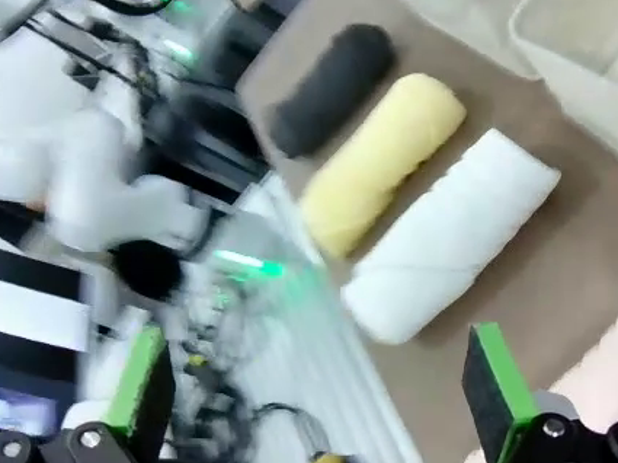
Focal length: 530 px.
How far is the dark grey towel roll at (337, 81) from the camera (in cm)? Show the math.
Real size ≈ 21.1 cm
Edges: (281, 148), (381, 31)
Size in pixels = √((381 - 281)² + (148 - 31)²) = 154 px
Depth = focal length · real size / size in pixels = 530 · 21.1 / 154 = 72.6 cm
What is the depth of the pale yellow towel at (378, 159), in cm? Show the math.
Real size ≈ 21.5 cm
Edges: (313, 236), (443, 84)
Size in pixels = √((443 - 313)² + (236 - 84)²) = 200 px
Depth = focal length · real size / size in pixels = 530 · 21.5 / 200 = 57.0 cm
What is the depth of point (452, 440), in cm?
42.4
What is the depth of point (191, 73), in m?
1.83
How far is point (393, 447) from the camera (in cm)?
62.5
